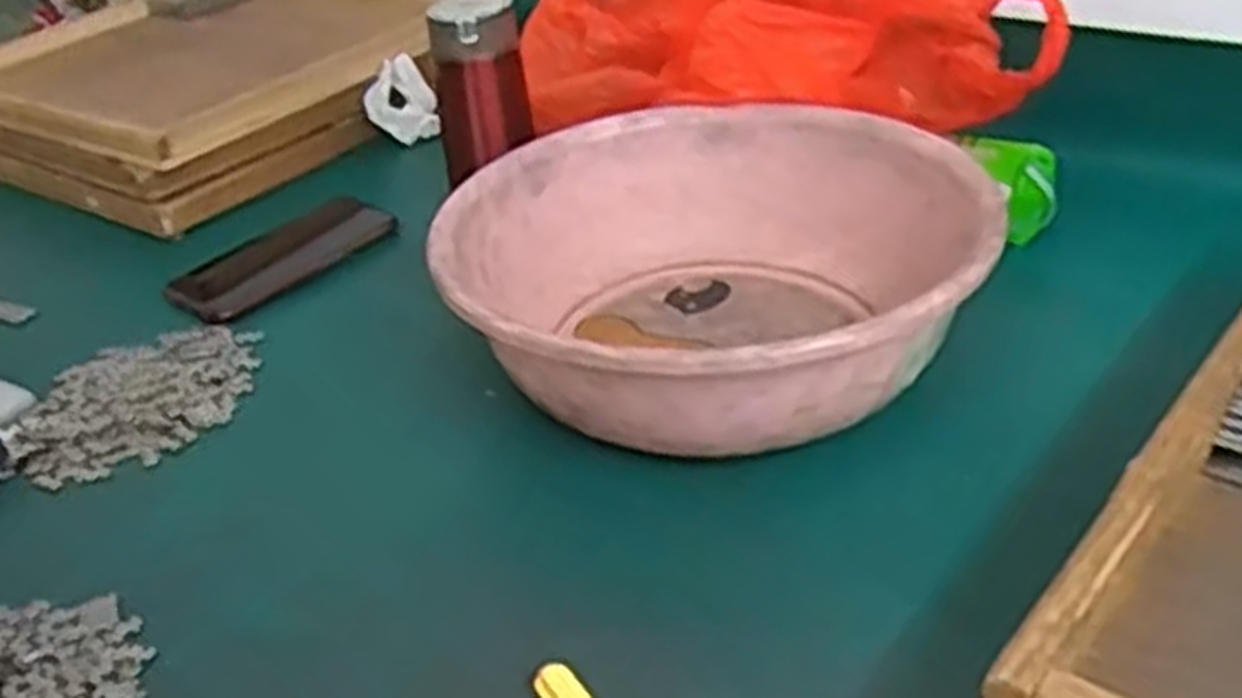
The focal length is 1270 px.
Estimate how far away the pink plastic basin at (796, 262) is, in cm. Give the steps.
Edge pixels: (426, 252), (1003, 252)
Actual size ≈ 32.4 cm
Apparent size = 1003 - 426 = 577 px
Distance = focal length · actual size / apparent size = 1270 · 32.4 / 577 = 71.3 cm
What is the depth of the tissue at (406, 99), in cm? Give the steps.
Edge pixels: (383, 61), (432, 137)
Actual size ≈ 7.8 cm
Apparent size = √((432 - 383)² + (137 - 61)²) = 90 px
Distance = focal length · actual size / apparent size = 1270 · 7.8 / 90 = 110.1 cm
